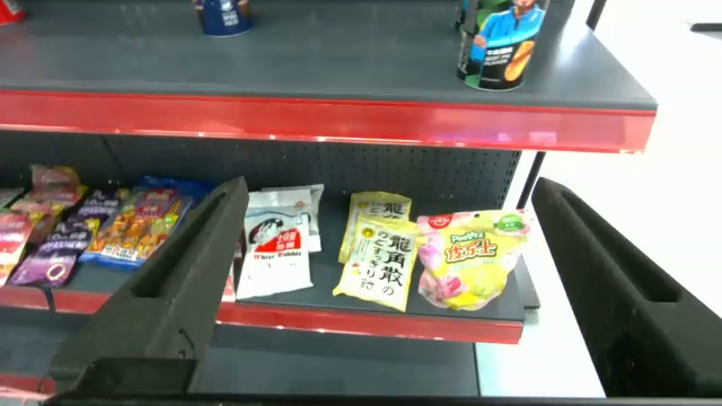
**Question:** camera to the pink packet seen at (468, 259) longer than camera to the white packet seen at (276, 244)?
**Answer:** Nope.

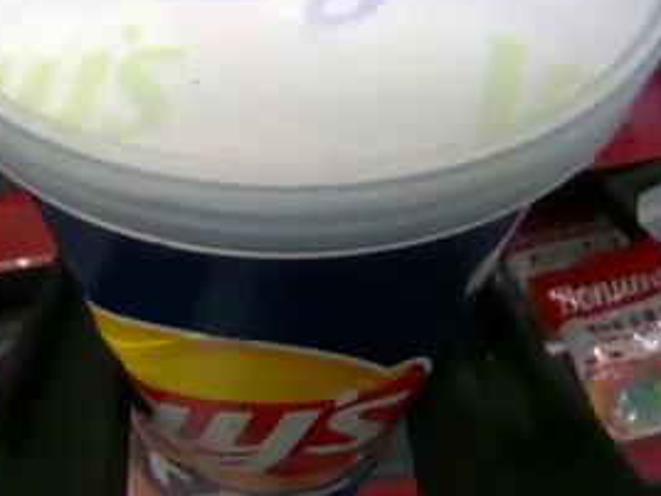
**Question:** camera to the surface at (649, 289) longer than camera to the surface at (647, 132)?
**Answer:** Yep.

